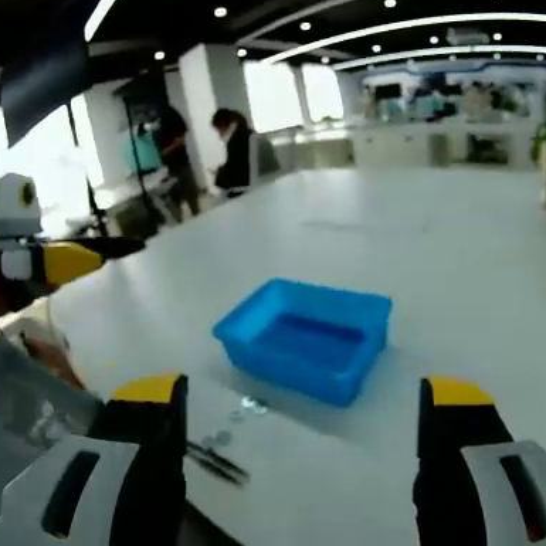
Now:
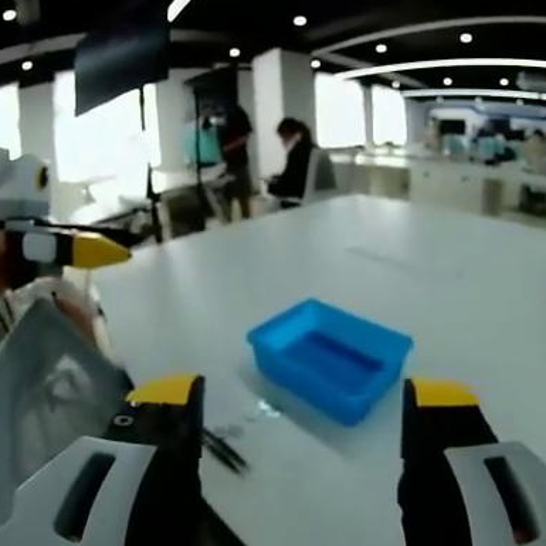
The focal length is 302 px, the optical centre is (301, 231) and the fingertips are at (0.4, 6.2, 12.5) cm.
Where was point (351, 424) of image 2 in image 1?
[344, 405]
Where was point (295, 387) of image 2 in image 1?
[276, 376]
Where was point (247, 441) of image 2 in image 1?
[238, 446]
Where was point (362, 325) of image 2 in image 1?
[334, 296]
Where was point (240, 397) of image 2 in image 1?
[220, 398]
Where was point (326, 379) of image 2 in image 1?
[308, 360]
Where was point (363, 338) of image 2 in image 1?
[338, 309]
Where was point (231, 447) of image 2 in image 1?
[222, 455]
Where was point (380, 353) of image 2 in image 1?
[359, 321]
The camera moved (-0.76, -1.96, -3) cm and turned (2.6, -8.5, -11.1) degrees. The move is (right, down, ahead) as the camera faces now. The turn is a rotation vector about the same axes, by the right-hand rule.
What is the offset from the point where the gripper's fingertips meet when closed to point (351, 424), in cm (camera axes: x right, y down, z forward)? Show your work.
Same point in image 1: (344, 405)
Lens distortion: too large to triangulate
Depth by eye ≈ 26.2 cm
Right of the camera ≈ 5.1 cm
Down from the camera ≈ 19.9 cm
From the fingertips = (right, down, depth) - fingertips = (5.1, 19.9, 26.2) - (0.4, 6.2, 12.5) = (4.7, 13.7, 13.7) cm
Between the fingers? no
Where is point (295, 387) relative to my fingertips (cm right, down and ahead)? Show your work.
Same point in image 1: (276, 376)
Lens distortion: too large to triangulate
Depth by eye ≈ 31.1 cm
Right of the camera ≈ -0.6 cm
Down from the camera ≈ 17.8 cm
From the fingertips = (right, down, depth) - fingertips = (-0.6, 17.8, 31.1) - (0.4, 6.2, 12.5) = (-1.0, 11.6, 18.6) cm
Between the fingers? no
